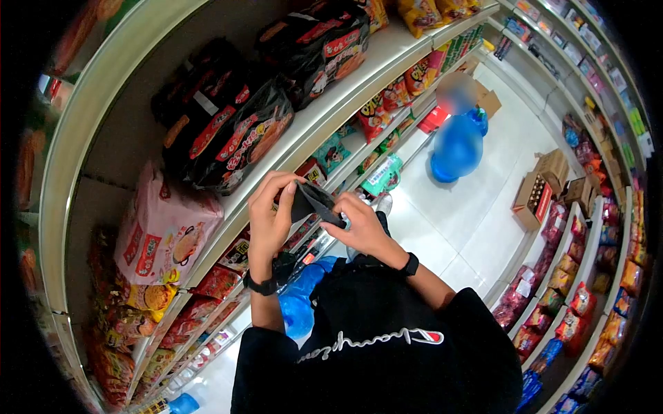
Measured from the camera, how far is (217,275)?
599 mm

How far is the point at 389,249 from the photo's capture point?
14.63 inches

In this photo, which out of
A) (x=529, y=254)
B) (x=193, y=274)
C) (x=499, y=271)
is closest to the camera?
(x=193, y=274)

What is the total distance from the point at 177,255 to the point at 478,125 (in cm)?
139.5

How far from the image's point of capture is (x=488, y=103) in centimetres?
110.5

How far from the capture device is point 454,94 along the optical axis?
3.738ft

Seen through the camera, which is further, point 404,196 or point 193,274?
point 404,196

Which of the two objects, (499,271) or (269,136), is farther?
(499,271)

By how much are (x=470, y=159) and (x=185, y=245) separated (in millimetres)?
1318

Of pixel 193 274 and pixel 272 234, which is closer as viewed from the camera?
pixel 272 234

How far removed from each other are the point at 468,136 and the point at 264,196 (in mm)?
1178

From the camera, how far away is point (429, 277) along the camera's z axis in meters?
0.363

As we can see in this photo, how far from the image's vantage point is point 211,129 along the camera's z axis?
0.240m

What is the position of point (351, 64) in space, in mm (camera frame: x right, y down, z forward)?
(31, -280, 353)

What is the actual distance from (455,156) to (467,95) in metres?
0.529

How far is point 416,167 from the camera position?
4.425 feet

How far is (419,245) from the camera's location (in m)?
1.287

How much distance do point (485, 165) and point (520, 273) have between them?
0.801 metres

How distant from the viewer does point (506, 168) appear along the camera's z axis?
1204mm

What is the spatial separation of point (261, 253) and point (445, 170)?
1.211 m

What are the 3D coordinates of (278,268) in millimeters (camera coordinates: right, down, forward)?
(-102, 112, 358)

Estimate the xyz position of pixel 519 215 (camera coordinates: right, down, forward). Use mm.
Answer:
(1279, 70, 1057)

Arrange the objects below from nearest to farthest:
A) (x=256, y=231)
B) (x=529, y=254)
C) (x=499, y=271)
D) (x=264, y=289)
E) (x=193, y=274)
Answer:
(x=256, y=231), (x=264, y=289), (x=193, y=274), (x=529, y=254), (x=499, y=271)
